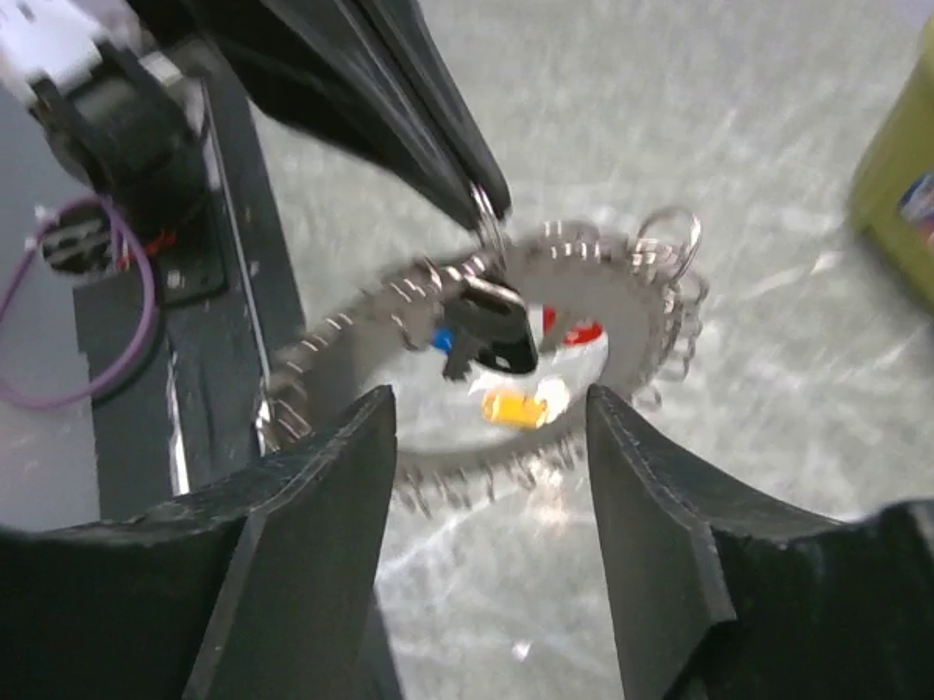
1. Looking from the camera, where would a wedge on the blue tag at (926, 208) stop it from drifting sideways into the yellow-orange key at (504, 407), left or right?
Left
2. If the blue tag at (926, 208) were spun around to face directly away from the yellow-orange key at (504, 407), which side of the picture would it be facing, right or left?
Right
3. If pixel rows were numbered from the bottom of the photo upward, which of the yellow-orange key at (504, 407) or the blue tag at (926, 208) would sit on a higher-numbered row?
The blue tag
